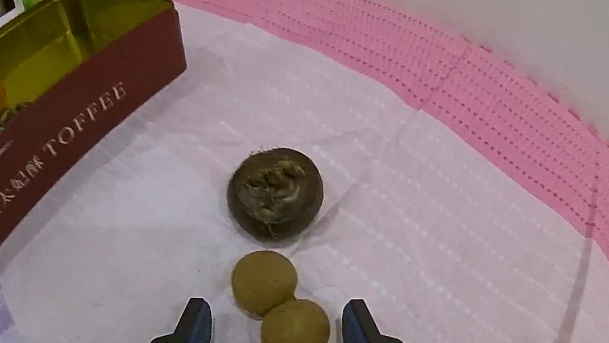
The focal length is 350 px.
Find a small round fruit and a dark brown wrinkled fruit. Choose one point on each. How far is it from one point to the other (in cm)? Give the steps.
Small round fruit: pixel (294, 333), depth ≈ 11.5 cm
Dark brown wrinkled fruit: pixel (276, 192), depth ≈ 14.1 cm
Offset in the image plane ≈ 5.1 cm
Depth offset = 14.1 − 11.5 = 2.6 cm
Straight-line distance = √(offset in the image plane² + depth offset²) = √(5.1² + 2.6²) = 5.7 cm
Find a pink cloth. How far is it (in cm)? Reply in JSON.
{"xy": [537, 139], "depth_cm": 19.6}
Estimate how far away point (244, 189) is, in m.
0.143
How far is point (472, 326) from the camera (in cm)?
13.2
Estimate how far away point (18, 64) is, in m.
0.234
